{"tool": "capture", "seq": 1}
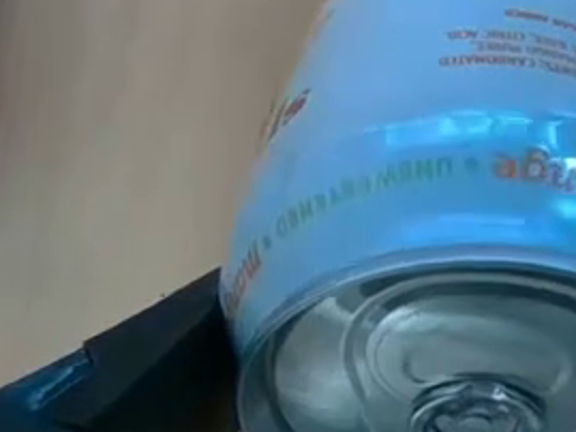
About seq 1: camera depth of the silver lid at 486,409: 83 mm
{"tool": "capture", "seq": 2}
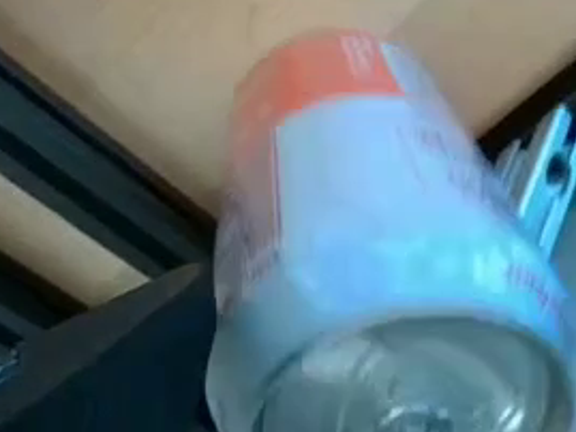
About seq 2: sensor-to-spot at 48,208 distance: 211 mm
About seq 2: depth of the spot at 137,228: 221 mm
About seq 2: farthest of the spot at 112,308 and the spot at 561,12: the spot at 561,12
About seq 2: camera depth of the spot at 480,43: 208 mm
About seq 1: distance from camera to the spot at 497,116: 74 mm
